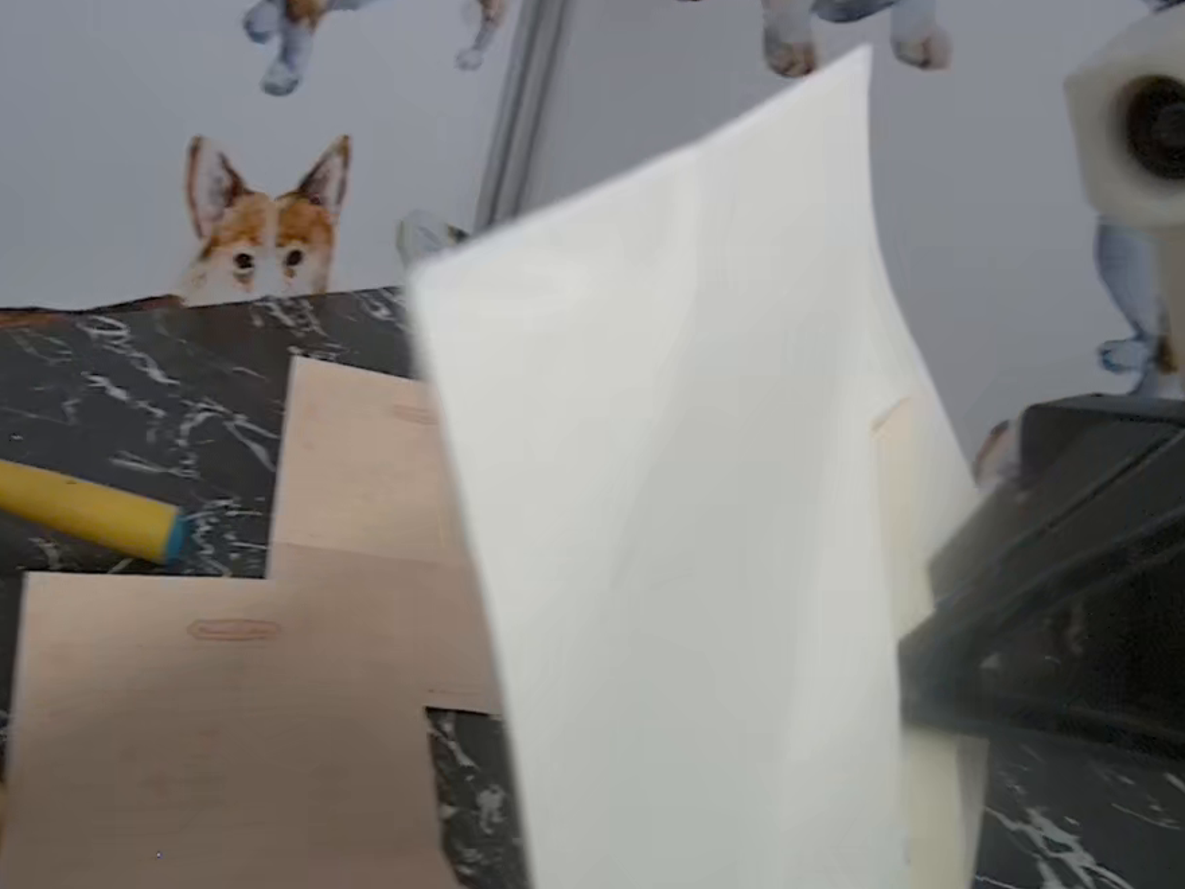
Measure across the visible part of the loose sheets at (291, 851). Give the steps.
Real size ≈ 14.5 cm
Edge pixels: (4, 810), (456, 876)
Size in pixels = sqrt((456 - 4)^2 + (876 - 810)^2) = 457 px
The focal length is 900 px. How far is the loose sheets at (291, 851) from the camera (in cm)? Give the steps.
Depth = focal length * real size / size in pixels = 900 * 14.5 / 457 = 28.6 cm
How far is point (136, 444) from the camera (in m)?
0.470
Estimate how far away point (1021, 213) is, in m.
0.639
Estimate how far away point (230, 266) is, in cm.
66.3
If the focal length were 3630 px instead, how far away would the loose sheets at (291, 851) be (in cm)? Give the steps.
Depth = focal length * real size / size in pixels = 3630 * 14.5 / 457 = 115.2 cm
